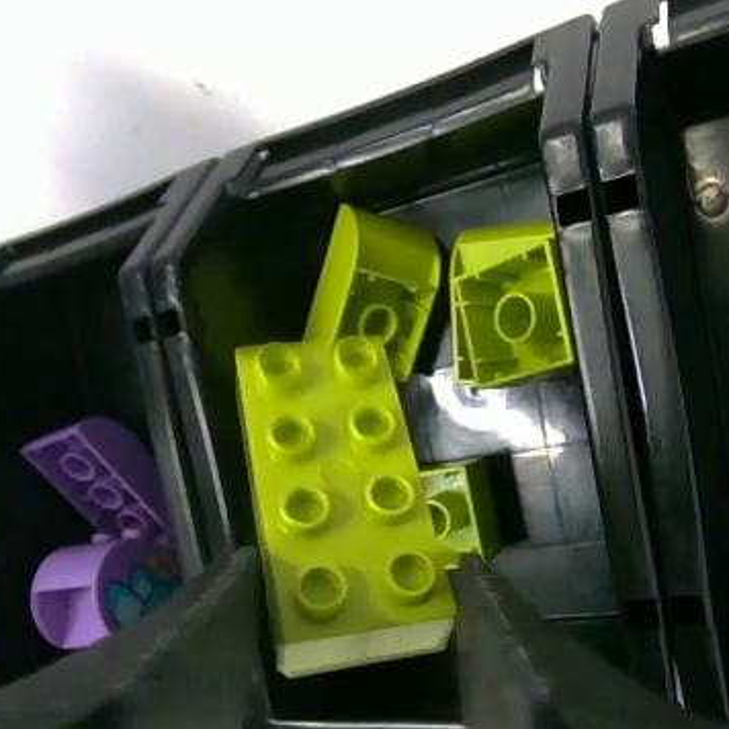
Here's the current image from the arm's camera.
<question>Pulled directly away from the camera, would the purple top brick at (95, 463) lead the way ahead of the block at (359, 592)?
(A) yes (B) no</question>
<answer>A</answer>
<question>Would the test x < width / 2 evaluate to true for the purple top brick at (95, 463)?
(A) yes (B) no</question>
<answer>A</answer>
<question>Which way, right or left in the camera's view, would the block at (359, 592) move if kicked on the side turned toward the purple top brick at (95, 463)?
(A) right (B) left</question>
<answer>A</answer>
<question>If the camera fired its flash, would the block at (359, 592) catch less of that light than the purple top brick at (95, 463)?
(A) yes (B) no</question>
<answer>B</answer>
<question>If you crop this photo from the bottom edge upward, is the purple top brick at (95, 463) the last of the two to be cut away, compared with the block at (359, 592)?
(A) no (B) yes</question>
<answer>B</answer>
